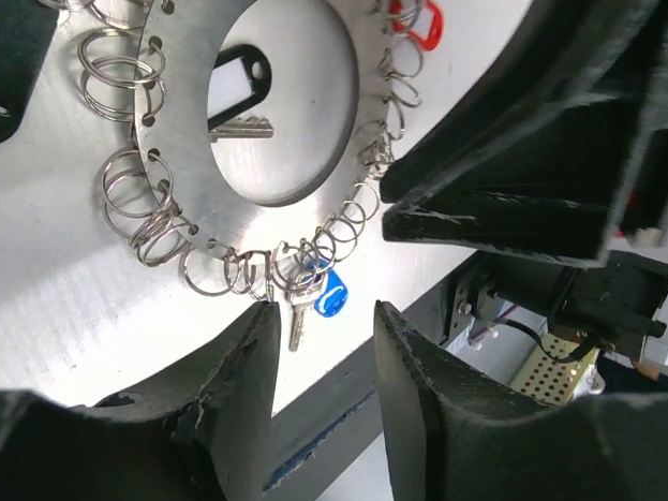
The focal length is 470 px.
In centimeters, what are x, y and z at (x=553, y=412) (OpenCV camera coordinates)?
(1.8, 1.3, 3.8)

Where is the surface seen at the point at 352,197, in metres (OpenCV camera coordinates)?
(0.010, -0.029, 0.260)

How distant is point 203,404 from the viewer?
70mm

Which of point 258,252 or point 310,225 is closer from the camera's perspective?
point 258,252

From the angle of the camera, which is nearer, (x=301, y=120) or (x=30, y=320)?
(x=30, y=320)

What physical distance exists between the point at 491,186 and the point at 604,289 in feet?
0.89

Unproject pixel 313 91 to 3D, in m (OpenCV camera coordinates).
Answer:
(-0.010, -0.075, 0.222)

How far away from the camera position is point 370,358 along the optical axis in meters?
0.36

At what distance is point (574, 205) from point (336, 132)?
120 mm

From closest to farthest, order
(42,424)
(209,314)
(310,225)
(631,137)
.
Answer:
(42,424) → (631,137) → (209,314) → (310,225)

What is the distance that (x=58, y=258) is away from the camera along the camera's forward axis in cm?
15.5

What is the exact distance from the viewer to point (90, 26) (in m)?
0.14

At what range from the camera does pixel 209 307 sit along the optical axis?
215mm

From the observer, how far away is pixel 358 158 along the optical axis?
0.25 meters

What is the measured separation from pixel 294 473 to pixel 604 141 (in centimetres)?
28.1

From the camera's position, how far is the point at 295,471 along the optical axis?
323mm

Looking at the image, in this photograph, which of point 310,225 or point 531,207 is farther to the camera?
point 310,225

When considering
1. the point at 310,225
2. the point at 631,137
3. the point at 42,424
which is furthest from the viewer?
the point at 310,225

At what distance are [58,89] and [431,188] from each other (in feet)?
0.42

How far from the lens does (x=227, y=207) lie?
0.20 meters

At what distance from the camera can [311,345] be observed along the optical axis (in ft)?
0.95

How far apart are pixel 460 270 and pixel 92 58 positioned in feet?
1.13

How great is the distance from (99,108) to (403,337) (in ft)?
0.40
